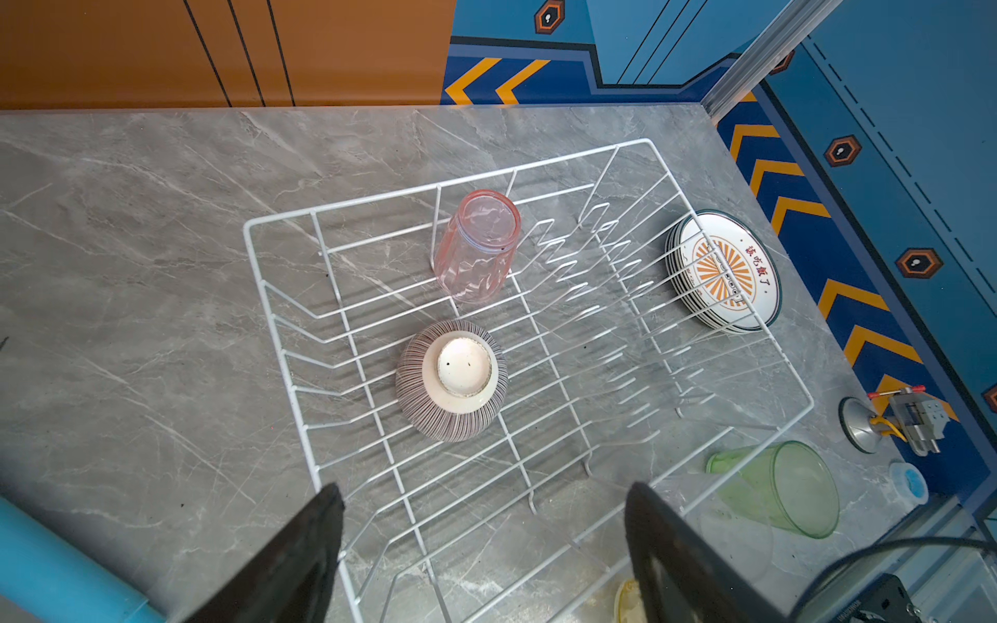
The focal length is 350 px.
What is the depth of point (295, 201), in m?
0.401
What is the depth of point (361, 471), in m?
0.330
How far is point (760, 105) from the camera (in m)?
0.670
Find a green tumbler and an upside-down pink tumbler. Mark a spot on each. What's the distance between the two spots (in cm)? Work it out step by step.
Green tumbler: pixel (783, 487), depth ≈ 34.4 cm
Upside-down pink tumbler: pixel (477, 245), depth ≈ 31.5 cm
Gap in the image plane ≈ 37.3 cm
Depth gap = 34.4 − 31.5 = 2.9 cm
Distance = √(gap in the image plane² + depth gap²) = √(37.3² + 2.9²) = 37.4 cm
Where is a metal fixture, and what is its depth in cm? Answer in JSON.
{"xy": [889, 419], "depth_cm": 48.6}
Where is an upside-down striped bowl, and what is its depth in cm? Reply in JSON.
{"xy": [451, 379], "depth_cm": 30.1}
